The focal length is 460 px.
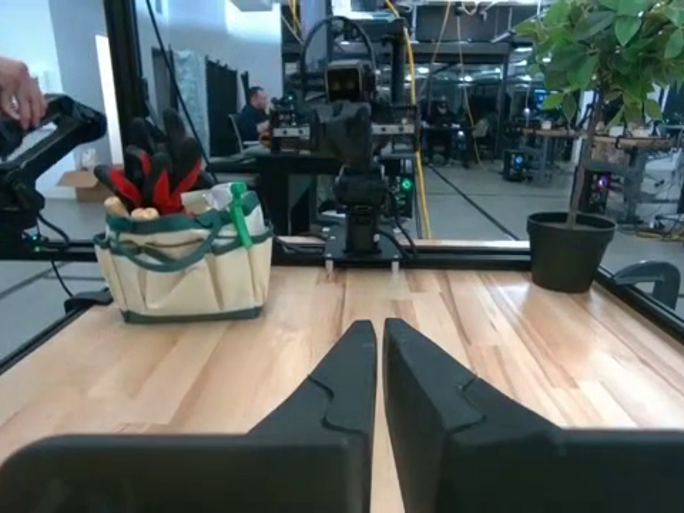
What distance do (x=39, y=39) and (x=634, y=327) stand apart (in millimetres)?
6093

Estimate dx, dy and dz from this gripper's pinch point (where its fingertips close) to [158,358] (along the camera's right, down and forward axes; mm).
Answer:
(-201, 88, 371)

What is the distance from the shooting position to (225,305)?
1.817 ft

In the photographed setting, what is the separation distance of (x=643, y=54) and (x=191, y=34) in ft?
19.434

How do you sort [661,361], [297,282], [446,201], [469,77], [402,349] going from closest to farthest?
[402,349], [661,361], [297,282], [446,201], [469,77]

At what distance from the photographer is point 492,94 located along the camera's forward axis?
238.12 inches

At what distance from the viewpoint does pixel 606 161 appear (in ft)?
17.265

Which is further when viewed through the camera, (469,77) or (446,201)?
(469,77)

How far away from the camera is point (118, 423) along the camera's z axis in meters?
0.378

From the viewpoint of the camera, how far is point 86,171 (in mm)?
5235

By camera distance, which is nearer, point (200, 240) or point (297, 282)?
point (200, 240)

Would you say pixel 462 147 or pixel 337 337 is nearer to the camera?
pixel 337 337

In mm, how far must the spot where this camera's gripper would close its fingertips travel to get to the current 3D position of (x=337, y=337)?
431

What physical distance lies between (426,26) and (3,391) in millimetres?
6668

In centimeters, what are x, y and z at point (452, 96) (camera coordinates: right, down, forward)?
(146.3, -212.5, 615.4)

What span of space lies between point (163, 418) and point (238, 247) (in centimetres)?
21.0

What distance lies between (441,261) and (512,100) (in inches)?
235.37

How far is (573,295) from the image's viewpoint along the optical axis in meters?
0.664

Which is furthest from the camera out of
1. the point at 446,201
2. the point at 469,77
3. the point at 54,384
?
the point at 469,77

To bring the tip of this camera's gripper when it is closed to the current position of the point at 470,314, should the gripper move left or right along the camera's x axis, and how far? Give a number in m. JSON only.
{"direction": "right", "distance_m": 0.156}

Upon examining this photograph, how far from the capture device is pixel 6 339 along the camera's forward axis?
2.210 m

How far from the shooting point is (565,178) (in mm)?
6574

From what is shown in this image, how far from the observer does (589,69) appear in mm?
545

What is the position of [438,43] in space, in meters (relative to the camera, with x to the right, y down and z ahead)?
(1.258, -2.788, 6.065)

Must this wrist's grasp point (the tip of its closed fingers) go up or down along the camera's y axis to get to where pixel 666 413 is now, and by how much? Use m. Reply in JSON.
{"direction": "down", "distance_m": 0.118}

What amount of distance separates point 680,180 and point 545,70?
16.782ft

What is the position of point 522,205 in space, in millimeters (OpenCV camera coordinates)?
(2044, -572, 5268)
